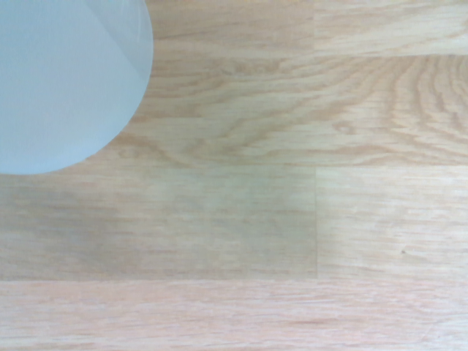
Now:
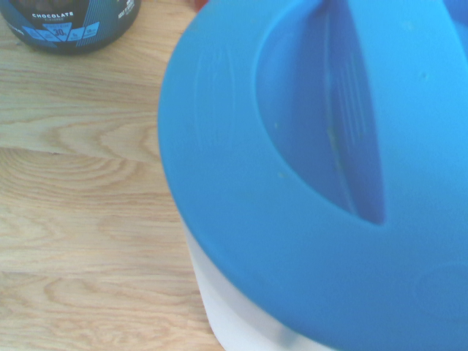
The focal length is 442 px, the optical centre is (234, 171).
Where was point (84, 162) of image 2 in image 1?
out of view
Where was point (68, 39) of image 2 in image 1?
out of view
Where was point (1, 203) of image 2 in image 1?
out of view
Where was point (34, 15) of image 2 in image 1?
out of view
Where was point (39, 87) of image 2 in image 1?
out of view
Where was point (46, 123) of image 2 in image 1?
out of view
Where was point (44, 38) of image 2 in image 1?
out of view
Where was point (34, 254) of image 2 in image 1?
out of view
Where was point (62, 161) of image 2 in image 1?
out of view
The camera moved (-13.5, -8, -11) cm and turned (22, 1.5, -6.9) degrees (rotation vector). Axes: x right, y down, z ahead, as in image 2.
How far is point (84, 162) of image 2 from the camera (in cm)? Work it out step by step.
In image 1: out of view, so can't triangulate
Estimated depth ≈ 37.0 cm
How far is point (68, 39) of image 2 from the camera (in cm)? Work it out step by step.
In image 1: out of view, so can't triangulate
Estimated depth ≈ 39.1 cm
